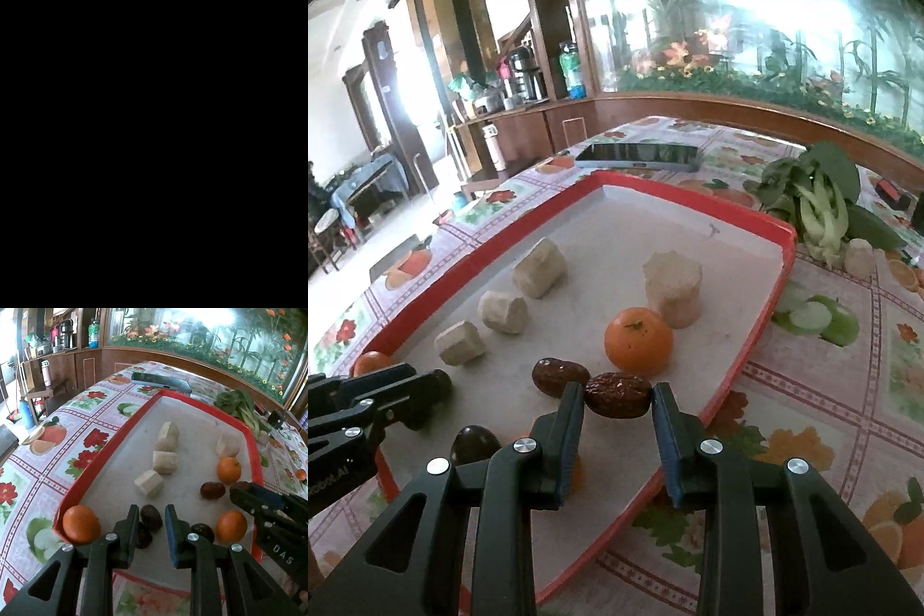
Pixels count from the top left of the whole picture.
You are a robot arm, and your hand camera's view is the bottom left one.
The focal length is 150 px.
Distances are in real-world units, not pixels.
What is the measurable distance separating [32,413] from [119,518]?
154.2cm

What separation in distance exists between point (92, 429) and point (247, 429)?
289mm

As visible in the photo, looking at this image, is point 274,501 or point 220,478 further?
point 220,478

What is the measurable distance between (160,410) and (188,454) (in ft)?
0.368

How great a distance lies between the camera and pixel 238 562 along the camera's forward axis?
0.048 meters

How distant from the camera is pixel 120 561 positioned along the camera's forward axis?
58 mm

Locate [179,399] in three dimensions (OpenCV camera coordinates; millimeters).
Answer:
(53, -128, 276)

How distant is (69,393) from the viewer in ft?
3.217

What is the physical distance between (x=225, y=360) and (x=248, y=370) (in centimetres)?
23.3

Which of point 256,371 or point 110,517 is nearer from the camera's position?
point 110,517

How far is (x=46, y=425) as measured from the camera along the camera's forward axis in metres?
0.188

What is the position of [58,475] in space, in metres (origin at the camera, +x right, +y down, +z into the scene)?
(-0.115, 0.015, 0.148)

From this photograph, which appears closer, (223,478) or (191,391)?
(223,478)

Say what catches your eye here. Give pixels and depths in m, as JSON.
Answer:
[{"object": "wrinkled dark-brown date", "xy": [151, 517], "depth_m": 0.125}]

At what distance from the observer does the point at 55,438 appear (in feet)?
0.579

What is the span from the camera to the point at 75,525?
0.094 m

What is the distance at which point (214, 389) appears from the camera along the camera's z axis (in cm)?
43.0

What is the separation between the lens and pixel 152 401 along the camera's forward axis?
0.813ft
